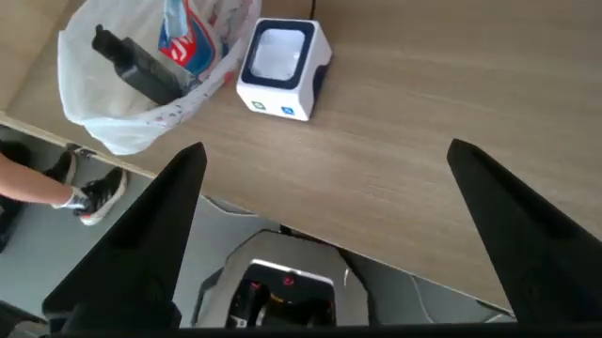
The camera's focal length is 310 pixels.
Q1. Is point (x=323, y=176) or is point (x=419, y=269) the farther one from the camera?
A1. point (x=323, y=176)

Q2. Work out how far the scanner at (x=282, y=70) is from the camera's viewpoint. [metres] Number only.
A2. 0.386

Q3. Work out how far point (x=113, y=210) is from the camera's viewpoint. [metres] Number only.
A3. 1.459

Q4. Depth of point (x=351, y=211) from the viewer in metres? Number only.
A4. 0.368

